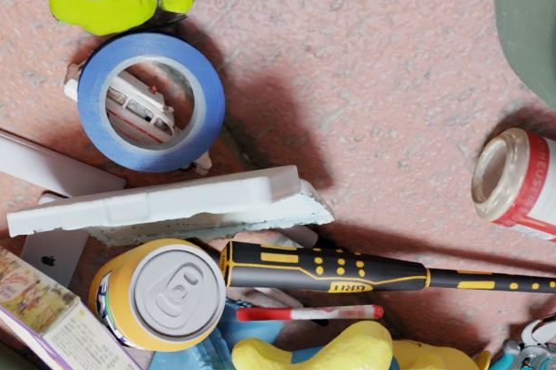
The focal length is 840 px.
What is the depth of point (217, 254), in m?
0.703
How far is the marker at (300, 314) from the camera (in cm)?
66.9
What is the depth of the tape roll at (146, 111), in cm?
54.3
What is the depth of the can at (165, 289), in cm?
62.8
